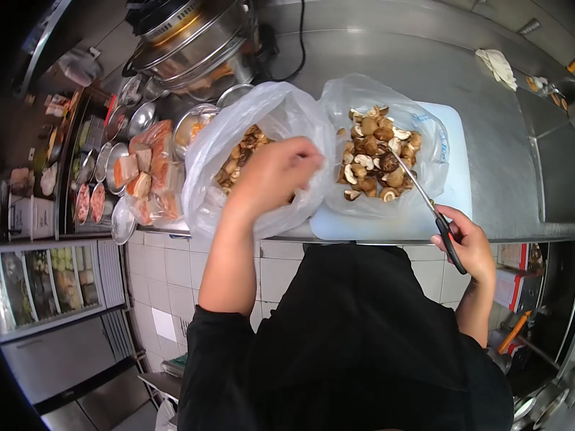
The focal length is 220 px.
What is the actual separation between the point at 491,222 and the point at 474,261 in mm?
314

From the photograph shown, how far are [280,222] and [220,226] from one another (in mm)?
144

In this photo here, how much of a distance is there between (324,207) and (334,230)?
5.7 cm

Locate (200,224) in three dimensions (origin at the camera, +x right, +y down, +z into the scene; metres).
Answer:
(-0.172, 0.018, 0.409)

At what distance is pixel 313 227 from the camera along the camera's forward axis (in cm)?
47.2

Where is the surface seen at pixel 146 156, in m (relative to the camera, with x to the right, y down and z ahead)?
(-0.391, -0.159, 0.503)

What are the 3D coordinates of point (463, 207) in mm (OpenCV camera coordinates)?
(414, -20, 400)

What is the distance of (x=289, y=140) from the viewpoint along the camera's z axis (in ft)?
0.815

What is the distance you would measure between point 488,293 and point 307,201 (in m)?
0.357

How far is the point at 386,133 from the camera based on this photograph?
1.257ft

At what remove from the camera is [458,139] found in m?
0.398

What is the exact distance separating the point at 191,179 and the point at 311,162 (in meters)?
0.190

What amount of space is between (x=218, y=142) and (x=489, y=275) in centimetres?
47.2

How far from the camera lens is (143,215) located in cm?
51.4

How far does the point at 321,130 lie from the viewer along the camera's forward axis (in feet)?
1.120

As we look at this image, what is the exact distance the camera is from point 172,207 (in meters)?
0.538

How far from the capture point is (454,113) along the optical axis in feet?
1.317

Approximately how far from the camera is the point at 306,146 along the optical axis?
0.262 metres
